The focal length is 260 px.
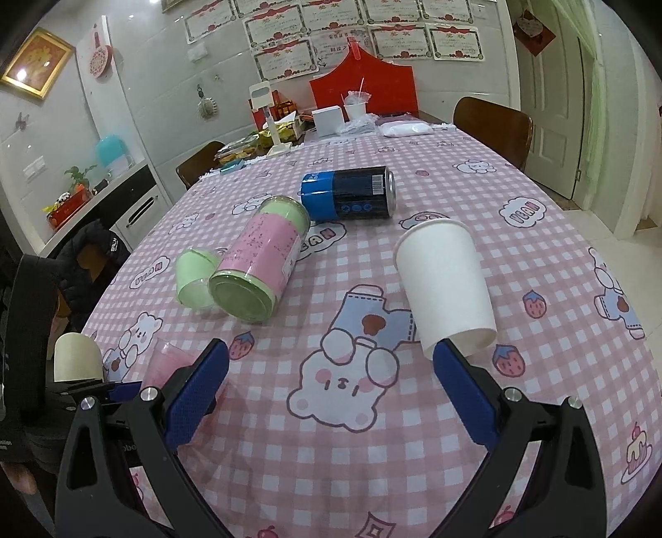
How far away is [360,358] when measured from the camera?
19.0 cm

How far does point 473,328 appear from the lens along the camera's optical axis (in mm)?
128

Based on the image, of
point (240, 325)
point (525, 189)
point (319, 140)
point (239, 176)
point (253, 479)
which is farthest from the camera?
point (319, 140)

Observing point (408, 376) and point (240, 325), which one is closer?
point (408, 376)

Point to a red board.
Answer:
[364,89]

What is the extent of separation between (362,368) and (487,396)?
12.4 cm

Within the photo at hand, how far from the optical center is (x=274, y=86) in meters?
0.96

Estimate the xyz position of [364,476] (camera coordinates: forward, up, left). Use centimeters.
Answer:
(12.2, -13.2, -2.2)

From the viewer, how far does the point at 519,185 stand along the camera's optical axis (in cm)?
31.5

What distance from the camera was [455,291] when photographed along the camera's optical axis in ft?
0.48

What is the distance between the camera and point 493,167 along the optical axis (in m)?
0.37

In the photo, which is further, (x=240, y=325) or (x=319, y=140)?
(x=319, y=140)

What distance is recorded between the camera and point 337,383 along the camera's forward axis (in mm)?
178

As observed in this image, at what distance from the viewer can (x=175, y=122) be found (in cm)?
104.5

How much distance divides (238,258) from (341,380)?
0.13 m

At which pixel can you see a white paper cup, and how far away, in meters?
(447, 286), 0.150 meters

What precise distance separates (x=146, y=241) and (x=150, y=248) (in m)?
0.05

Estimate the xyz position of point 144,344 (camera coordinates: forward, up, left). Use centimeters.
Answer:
(24.9, -9.4, 23.4)

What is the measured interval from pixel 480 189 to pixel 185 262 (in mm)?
412
